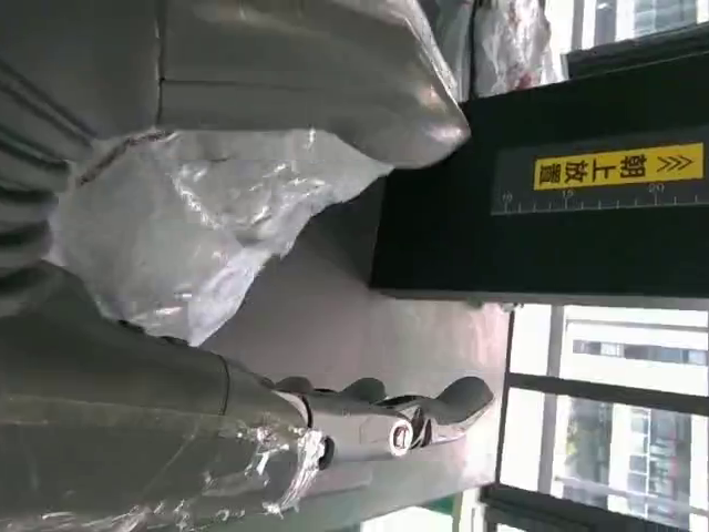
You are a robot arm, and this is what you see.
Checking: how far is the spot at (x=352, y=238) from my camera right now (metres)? Roughly 0.346 metres.
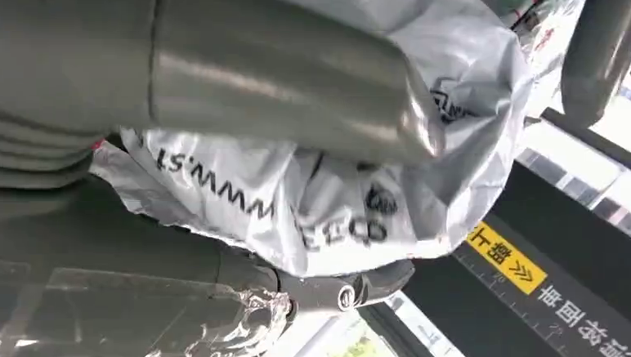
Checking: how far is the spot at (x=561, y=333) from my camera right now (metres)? Roughly 0.236 metres.
